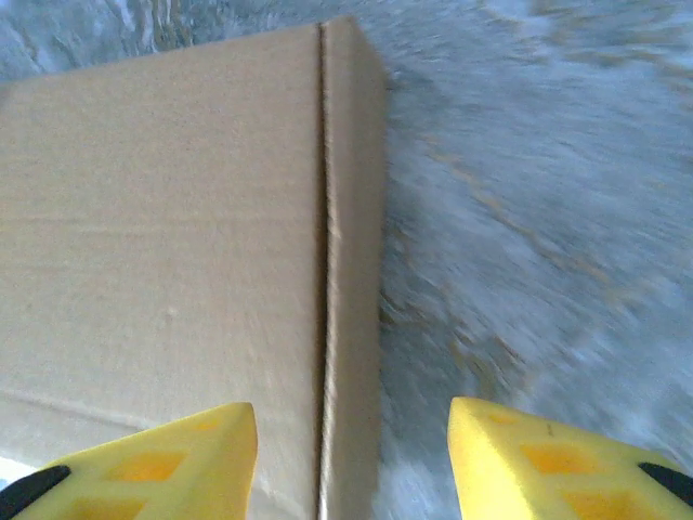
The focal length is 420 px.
- What's the distance between the surface at <628, 359> and the box @ <164, 217>?
A. 1.3 inches
B. 11.3 inches
C. 5.4 inches
D. 2.6 inches
- C
- what's the real distance the surface at <135, 122> to the surface at <93, 20>
A. 10.6 inches
B. 2.4 inches
C. 3.9 inches
D. 6.4 inches
- C
- How far is the surface at <179, 361> from the surface at <362, 256>?
A. 6.4 inches
B. 3.9 inches
C. 2.4 inches
D. 10.4 inches
- C
- Estimate the distance between the camera and the surface at <135, 122>.
A. 17.5 inches
B. 5.0 inches
C. 7.6 inches
D. 11.5 inches
- B
